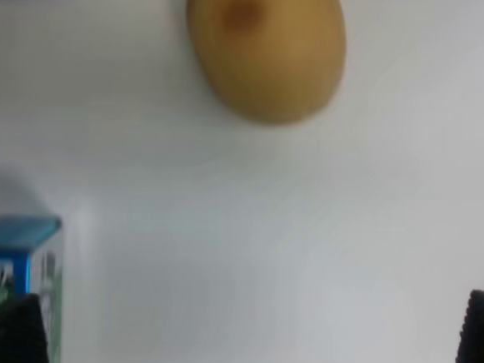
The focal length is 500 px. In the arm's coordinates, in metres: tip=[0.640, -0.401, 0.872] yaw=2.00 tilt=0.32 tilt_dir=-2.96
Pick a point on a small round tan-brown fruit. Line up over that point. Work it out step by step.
Small round tan-brown fruit: pixel (271, 54)
Going straight down, the gripper lands at: (235, 248)
Offset right in the image ≈ 0.010 m
Offset up in the image ≈ 0.079 m
Image right, in the arm's axes = (cos(yaw), sin(yaw)) = (cos(2.00), sin(2.00)) = (-0.416, 0.909)
Image up, in the arm's axes = (-sin(yaw), cos(yaw)) = (-0.909, -0.416)
Move = offset right × image right + offset up × image up = 0.010 × (-0.416, 0.909) + 0.079 × (-0.909, -0.416) = (-0.076, -0.024) m
Goal = tip + move = (0.640, -0.401) + (-0.076, -0.024) = (0.564, -0.425) m
Distance to move = √((-0.076)² + (-0.024)²) = 0.080 m
Lined up before the move (within 0.02 m)? 0.080 ≥ 0.02, so no
